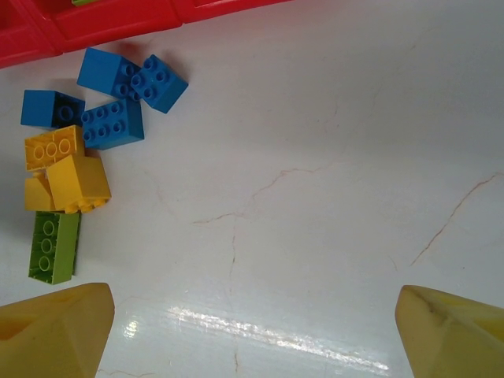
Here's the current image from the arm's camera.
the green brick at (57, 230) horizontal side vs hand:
left
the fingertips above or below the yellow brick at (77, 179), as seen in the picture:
below
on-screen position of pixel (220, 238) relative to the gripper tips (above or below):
above
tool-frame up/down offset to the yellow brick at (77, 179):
0.033 m down
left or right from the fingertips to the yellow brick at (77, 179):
left
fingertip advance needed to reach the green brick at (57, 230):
0.157 m
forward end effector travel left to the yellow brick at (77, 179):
0.157 m
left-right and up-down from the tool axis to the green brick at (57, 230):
0.175 m left, 0.083 m down
